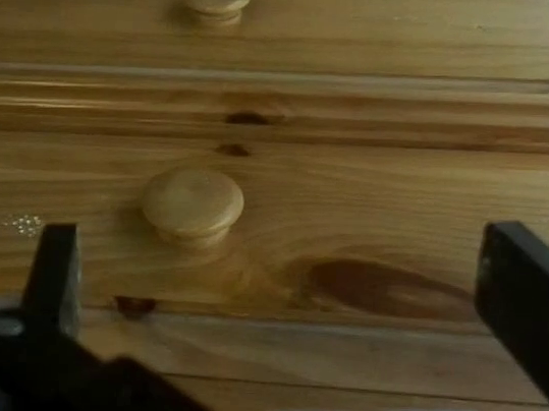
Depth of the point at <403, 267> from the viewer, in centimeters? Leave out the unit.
32.9
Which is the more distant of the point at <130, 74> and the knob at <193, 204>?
point at <130, 74>
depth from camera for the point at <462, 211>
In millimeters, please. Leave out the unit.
361
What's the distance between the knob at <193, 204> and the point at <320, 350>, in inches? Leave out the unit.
3.2
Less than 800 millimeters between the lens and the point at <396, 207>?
yes
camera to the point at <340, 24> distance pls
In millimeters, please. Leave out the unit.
493
